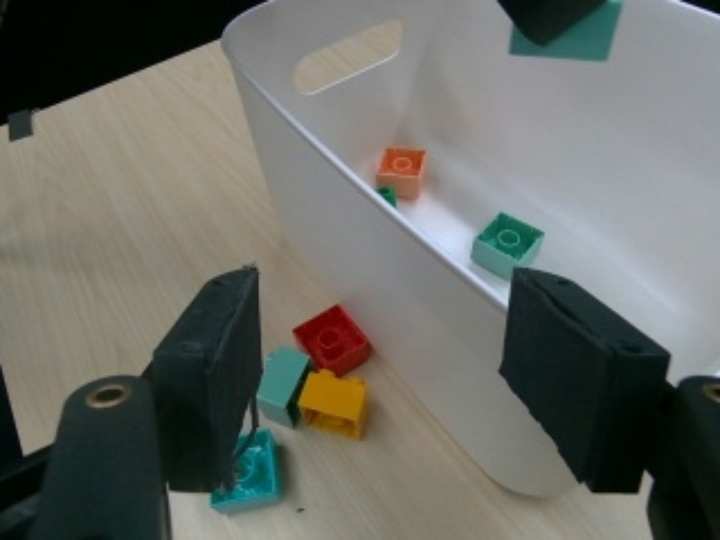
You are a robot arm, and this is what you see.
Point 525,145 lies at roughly 0.338 meters from the camera.
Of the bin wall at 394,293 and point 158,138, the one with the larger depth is point 158,138.
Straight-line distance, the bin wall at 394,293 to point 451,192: 0.182 meters.
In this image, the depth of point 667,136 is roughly 0.259 meters.
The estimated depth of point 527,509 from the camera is 0.239 meters.
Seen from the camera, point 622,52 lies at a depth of 0.257 meters.
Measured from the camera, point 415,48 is 0.329 meters away.
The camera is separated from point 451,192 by 0.362 meters.
